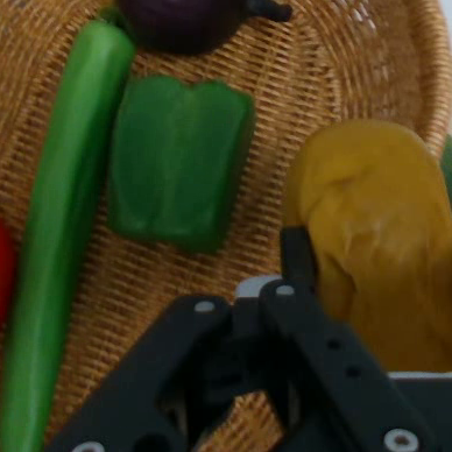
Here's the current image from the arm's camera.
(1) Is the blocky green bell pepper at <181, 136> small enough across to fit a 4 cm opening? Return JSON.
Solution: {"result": false}
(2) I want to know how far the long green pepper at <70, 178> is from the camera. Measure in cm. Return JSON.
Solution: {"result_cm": 35.2}
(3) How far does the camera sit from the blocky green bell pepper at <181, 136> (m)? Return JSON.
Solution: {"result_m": 0.315}
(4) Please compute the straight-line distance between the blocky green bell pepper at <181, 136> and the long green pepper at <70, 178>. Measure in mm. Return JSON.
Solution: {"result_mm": 73}
